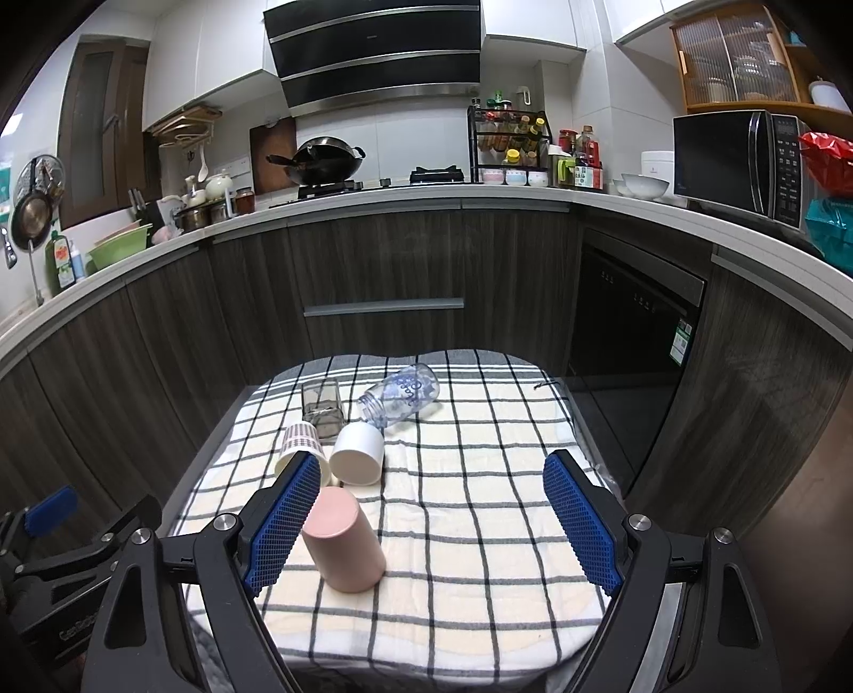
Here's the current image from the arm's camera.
With fingers that open to 2 in, is the white cup at (356, 458) too wide for the gripper to close around it?
A. No
B. Yes
Answer: B
Moving the checked cloth at (484, 595) horizontally to reach the white cup at (356, 458): right or left?
A. right
B. left
Answer: B
Is the white cup at (356, 458) at a larger or smaller distance from the camera than the pink cup at (341, 542)? Select farther or closer.
A. farther
B. closer
Answer: A
In this image, would the pink cup at (341, 542) be right or left of the checked cloth at (484, 595)?
A. left
B. right
Answer: A
Vertically in the image, from the white cup at (356, 458) to the checked cloth at (484, 595): up or down?
A. down
B. up
Answer: A
